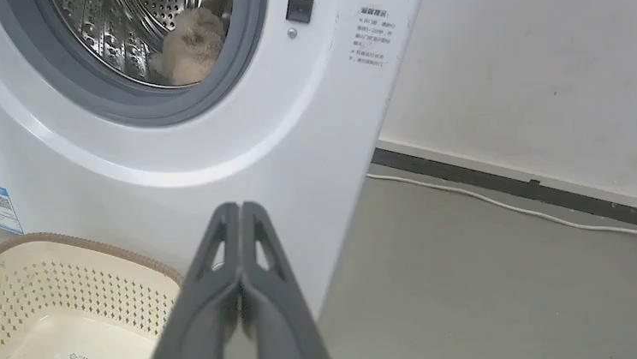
1. How far does the spot at pixel (558, 258) lie from the point of view of this shot, in centimeters?
93.2 cm
2. how far is the spot at pixel (514, 315) from the spot at pixel (343, 259) in real life
(in centimeters)
30.0 cm
3. Which is further off, the spot at pixel (343, 259) or the spot at pixel (495, 226)?
the spot at pixel (495, 226)
4. How far from the spot at pixel (199, 129) is the spot at pixel (592, 31), in centimeters?
75.9 cm
5. Checking: how far is the spot at pixel (592, 31) from my camera right now, in centimeters?
85.6 cm
